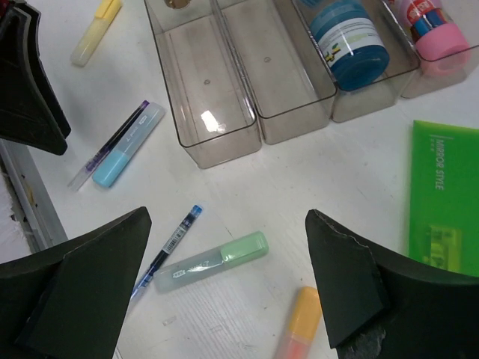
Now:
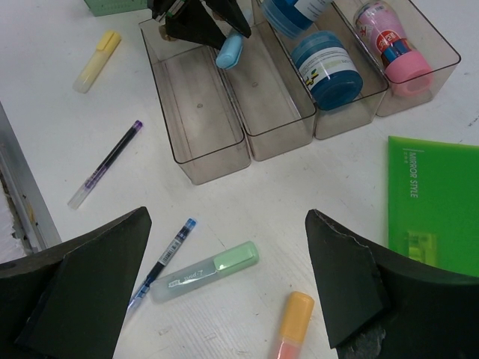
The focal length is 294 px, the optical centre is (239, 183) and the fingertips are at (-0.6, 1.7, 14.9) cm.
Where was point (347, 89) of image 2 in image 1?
[371, 67]
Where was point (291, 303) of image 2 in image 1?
[301, 298]
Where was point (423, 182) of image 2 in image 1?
[451, 173]
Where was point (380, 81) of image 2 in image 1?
[409, 59]
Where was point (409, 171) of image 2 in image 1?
[435, 160]
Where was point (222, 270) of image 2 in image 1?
[229, 261]
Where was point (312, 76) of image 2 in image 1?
[333, 51]
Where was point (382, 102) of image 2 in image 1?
[409, 83]
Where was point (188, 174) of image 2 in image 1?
[195, 158]
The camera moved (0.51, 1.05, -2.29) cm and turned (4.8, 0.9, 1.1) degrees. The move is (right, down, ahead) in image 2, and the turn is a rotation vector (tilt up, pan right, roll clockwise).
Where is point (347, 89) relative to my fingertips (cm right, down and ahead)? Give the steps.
Same point in image 1: (371, 67)
Lens distortion: small
Without the rotation = (371, 67) rotated by (-4.8, -0.9, -1.1) degrees = (360, 93)
Parallax in x = 360 - 347 = 13 px
Pixels from centre = 360 - 239 = 121 px
Depth = (focal length · move right - pixels from centre · move ahead) / parallax = (294 · 0.51 - 121 · (-2.29)) / 13 = (149.94 - (-277.09)) / 13 = 427.03 / 13 = 32.8 cm
Right of the camera = (x - centre x) · depth / focal length = (347 - 239) · 32.8 / 294 = 12.0 cm
Down from the camera = (y - centre y) · depth / focal length = (89 - 183) · 32.8 / 294 = -10.5 cm
Offset = (right, down, depth) - fingertips = (12.0, -10.5, 32.8) - (-0.6, 1.7, 14.9) = (12.6, -12.2, 17.9) cm
Between the fingers? no
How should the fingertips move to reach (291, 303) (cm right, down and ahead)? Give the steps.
Same point in image 1: (301, 298)
Lens distortion: small
Without the rotation = (301, 298) rotated by (-4.8, -0.9, -1.1) degrees = (301, 326)
Parallax in y = 326 - 303 = 23 px
Pixels from centre = 326 - 183 = 143 px
Depth = (focal length · move down - pixels from centre · move ahead) / parallax = (294 · 1.05 - 143 · (-2.29)) / 23 = (308.7 - (-327.47)) / 23 = 636.17 / 23 = 27.7 cm
Right of the camera = (x - centre x) · depth / focal length = (291 - 239) · 27.7 / 294 = 4.9 cm
Down from the camera = (y - centre y) · depth / focal length = (303 - 183) · 27.7 / 294 = 11.3 cm
Offset = (right, down, depth) - fingertips = (4.9, 11.3, 27.7) - (-0.6, 1.7, 14.9) = (5.5, 9.6, 12.8) cm
Between the fingers? no
